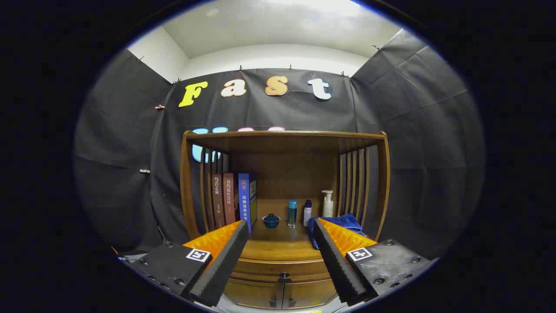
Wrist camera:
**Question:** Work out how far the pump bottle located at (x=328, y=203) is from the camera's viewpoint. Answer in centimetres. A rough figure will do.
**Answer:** The pump bottle located at (x=328, y=203) sits about 55 cm away.

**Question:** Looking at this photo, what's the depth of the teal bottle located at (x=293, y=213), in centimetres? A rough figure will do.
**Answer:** Estimated at 55 cm.

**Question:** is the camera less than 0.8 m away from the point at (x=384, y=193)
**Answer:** Yes

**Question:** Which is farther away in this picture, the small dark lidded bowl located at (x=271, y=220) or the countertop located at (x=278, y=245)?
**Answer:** That's the small dark lidded bowl.

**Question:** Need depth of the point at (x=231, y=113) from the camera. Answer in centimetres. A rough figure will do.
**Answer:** Somewhere near 103 cm.

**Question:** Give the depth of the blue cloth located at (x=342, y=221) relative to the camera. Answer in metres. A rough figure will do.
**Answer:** Estimated at 0.43 m.

